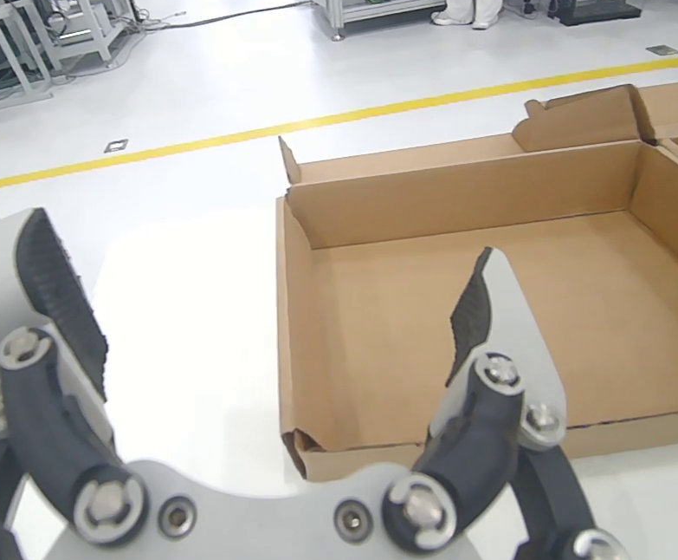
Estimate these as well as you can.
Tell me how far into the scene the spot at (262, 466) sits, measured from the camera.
I'd estimate 28.0 cm.
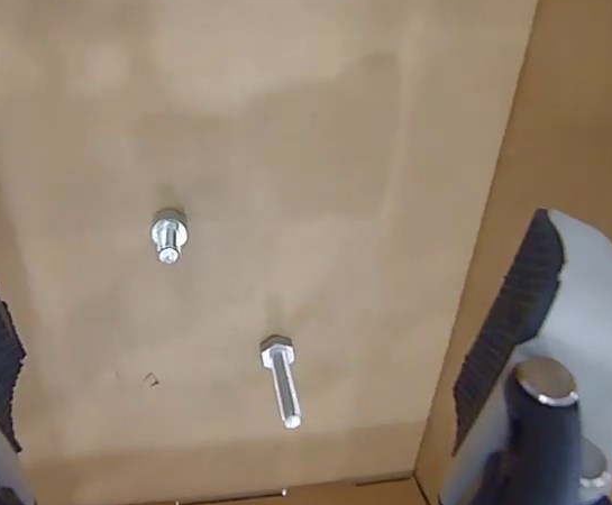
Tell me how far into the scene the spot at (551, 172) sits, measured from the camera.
I'd estimate 18.0 cm.
